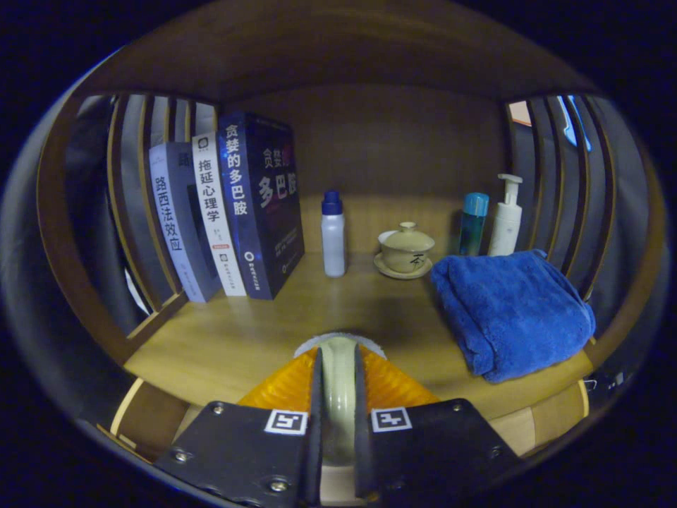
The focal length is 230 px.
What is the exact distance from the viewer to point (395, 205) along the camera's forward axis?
0.383 meters

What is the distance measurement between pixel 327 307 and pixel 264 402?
202 mm

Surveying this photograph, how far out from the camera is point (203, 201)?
23.9 centimetres

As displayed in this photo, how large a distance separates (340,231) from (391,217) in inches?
5.11

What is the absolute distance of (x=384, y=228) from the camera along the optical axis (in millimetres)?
404

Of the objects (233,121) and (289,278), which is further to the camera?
(289,278)

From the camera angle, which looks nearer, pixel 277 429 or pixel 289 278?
pixel 277 429

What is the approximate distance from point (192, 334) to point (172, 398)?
0.330ft

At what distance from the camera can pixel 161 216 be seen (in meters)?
0.223

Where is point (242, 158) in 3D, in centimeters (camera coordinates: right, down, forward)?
(-10.3, -11.9, 21.4)

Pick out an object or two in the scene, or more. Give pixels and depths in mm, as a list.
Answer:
- wooden bench (235, 338): 217 mm

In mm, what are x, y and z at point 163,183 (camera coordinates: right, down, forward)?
(-208, -99, 204)

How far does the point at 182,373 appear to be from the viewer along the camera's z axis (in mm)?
158

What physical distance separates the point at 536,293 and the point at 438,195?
0.251 meters

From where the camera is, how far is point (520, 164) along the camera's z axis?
27.0 cm

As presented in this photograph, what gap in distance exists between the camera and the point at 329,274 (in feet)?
1.115

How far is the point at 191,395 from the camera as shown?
0.445ft
